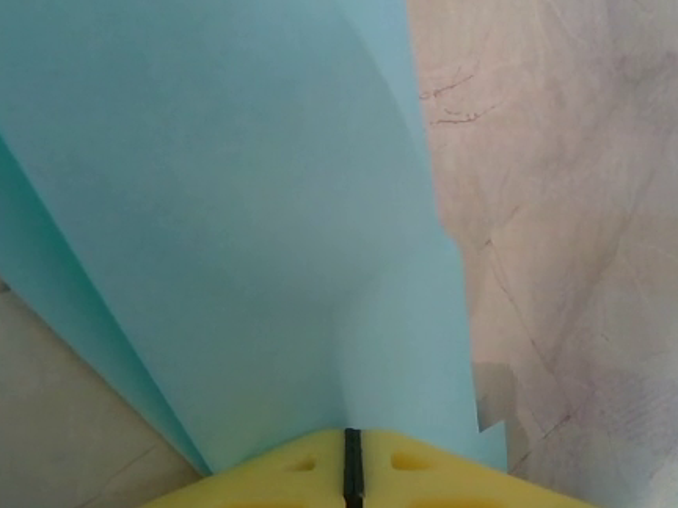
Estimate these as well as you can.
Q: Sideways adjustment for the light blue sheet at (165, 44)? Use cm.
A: left by 2.0 centimetres
